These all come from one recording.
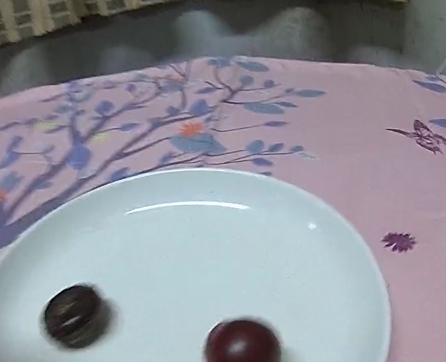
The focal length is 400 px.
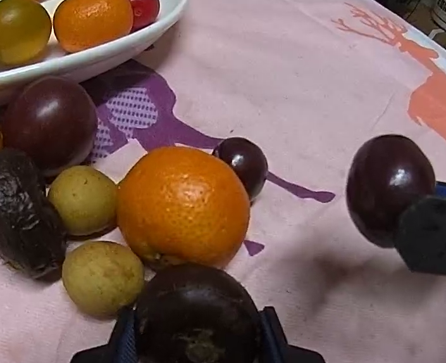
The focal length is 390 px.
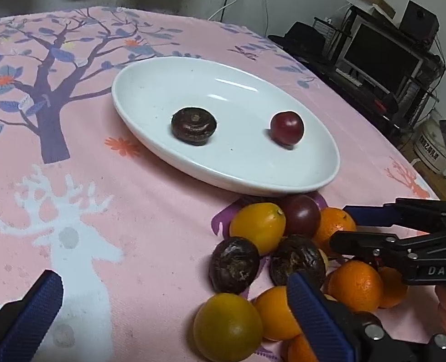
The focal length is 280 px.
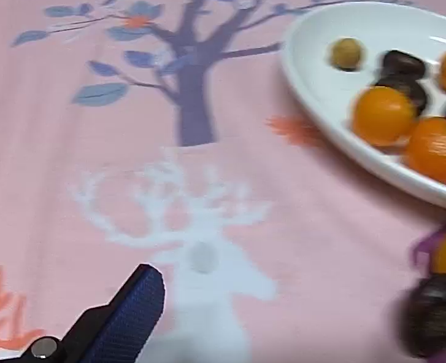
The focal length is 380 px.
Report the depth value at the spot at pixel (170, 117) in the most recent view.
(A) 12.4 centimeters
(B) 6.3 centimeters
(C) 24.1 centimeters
(C)
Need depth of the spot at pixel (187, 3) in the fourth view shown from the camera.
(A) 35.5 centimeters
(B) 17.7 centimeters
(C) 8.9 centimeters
(A)
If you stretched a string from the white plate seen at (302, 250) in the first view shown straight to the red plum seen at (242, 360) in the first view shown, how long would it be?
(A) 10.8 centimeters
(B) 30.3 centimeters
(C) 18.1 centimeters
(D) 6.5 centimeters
(A)
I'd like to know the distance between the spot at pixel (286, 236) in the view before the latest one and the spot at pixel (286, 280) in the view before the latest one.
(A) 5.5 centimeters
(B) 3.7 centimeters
(B)
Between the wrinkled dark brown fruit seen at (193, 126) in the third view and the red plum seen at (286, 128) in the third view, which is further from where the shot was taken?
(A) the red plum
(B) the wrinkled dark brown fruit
(A)
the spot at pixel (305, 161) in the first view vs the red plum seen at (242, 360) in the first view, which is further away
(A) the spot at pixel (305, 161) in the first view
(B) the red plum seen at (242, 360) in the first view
(A)
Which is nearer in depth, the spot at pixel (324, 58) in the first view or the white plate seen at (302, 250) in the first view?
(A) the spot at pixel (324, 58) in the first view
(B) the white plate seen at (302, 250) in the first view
(B)
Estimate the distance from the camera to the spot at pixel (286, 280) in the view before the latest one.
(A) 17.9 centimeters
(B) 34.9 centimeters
(A)
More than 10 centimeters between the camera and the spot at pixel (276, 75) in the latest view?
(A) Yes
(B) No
(A)
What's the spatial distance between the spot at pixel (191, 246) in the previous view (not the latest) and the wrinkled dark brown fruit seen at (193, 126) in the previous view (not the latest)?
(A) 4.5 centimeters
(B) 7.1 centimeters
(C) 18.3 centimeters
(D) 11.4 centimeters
(D)
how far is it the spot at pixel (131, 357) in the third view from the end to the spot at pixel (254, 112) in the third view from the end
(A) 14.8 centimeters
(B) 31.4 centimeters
(A)
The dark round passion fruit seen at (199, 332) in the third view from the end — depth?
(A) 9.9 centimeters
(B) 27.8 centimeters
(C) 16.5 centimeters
(A)
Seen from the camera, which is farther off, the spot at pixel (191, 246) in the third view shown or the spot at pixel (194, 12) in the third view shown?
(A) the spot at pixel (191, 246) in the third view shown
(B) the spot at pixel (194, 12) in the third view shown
(B)
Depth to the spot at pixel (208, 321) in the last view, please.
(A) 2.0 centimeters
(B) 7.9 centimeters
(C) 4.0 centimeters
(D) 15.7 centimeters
(D)
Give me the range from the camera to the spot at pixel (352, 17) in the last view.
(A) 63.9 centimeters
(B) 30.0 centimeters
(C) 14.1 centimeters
(B)
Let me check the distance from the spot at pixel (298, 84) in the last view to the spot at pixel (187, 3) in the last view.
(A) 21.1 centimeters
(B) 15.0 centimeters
(A)
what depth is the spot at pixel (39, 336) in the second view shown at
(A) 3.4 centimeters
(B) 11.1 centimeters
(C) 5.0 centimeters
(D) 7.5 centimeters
(B)
